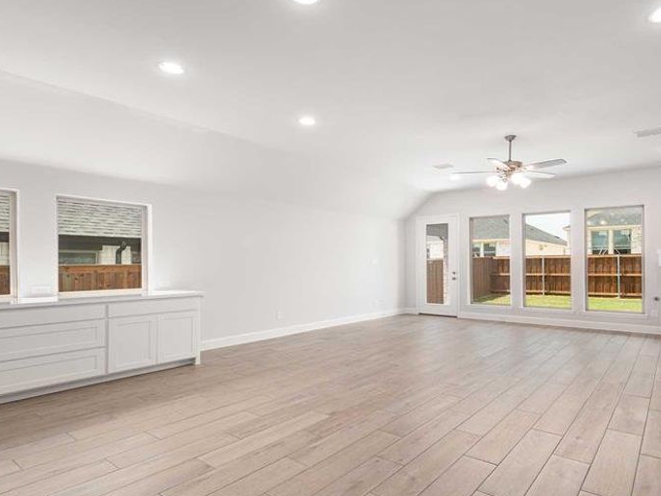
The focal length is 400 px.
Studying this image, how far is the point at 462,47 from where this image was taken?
9.37ft

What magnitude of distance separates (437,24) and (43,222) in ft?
14.7

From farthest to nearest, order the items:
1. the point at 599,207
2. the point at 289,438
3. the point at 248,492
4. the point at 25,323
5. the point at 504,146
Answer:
the point at 599,207, the point at 504,146, the point at 25,323, the point at 289,438, the point at 248,492

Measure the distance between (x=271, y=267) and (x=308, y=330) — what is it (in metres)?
1.35

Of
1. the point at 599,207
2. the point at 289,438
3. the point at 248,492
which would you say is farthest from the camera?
the point at 599,207

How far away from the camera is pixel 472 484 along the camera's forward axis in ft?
6.56

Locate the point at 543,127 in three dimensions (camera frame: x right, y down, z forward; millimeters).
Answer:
(2442, -1374, 4379)

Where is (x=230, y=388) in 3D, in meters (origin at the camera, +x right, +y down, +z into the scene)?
(-0.92, 1.35, 3.97)

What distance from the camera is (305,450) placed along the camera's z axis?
100 inches

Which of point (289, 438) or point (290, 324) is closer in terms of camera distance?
point (289, 438)

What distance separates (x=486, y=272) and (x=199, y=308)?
6113mm

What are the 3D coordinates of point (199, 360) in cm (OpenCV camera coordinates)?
(-154, 137, 510)

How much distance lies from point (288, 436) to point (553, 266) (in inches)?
294

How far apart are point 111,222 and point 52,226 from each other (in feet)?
2.13

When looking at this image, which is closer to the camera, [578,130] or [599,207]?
[578,130]

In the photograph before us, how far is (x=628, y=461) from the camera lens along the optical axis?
83.1 inches

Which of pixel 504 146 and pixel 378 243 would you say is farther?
pixel 378 243

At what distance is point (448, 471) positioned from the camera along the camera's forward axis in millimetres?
2154

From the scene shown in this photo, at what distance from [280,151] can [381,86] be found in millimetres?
2408

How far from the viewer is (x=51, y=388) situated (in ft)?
13.5

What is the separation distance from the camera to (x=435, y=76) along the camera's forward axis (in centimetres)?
333

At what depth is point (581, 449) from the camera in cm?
229

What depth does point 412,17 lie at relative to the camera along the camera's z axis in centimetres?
256
